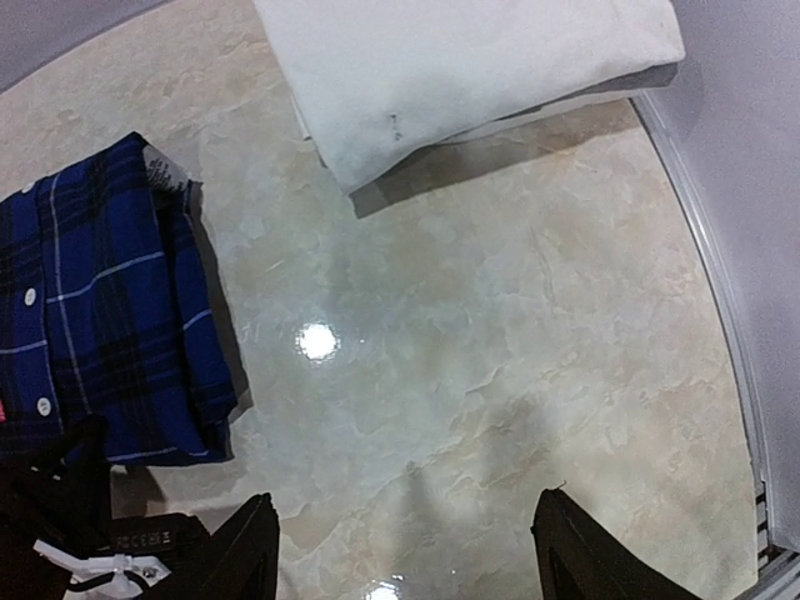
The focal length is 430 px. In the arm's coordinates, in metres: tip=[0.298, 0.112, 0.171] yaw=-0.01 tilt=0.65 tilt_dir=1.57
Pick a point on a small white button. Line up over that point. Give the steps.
Small white button: pixel (43, 405)
Where the gripper would land: (407, 442)
Error right in the picture ≈ -0.239 m
Error up in the picture ≈ 0.012 m
Picture right, in the arm's axes = (cos(yaw), sin(yaw)) = (cos(-0.01), sin(-0.01)) = (1.000, -0.010)
Picture up, in the arm's axes = (-sin(yaw), cos(yaw)) = (0.010, 1.000)
Move = error right * picture right + error up * picture up = -0.239 * (1.000, -0.010) + 0.012 * (0.010, 1.000) = (-0.239, 0.014) m
Goal = tip + move = (0.298, 0.112) + (-0.239, 0.014) = (0.059, 0.126) m
Distance to move = sqrt((-0.239)^2 + 0.014^2) = 0.239 m
Lined up before the move (within 0.02 m)? 0.239 >= 0.02, so no
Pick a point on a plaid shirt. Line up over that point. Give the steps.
Plaid shirt: pixel (109, 334)
Where the gripper would land: (407, 442)
Error right in the picture ≈ -0.181 m
Error up in the picture ≈ 0.060 m
Picture right, in the arm's axes = (cos(yaw), sin(yaw)) = (cos(-0.01), sin(-0.01)) = (1.000, -0.010)
Picture up, in the arm's axes = (-sin(yaw), cos(yaw)) = (0.010, 1.000)
Move = error right * picture right + error up * picture up = -0.181 * (1.000, -0.010) + 0.060 * (0.010, 1.000) = (-0.180, 0.062) m
Goal = tip + move = (0.298, 0.112) + (-0.180, 0.062) = (0.118, 0.174) m
Distance to move = sqrt((-0.180)^2 + 0.062^2) = 0.190 m
Lined up before the move (within 0.02 m)? 0.190 >= 0.02, so no
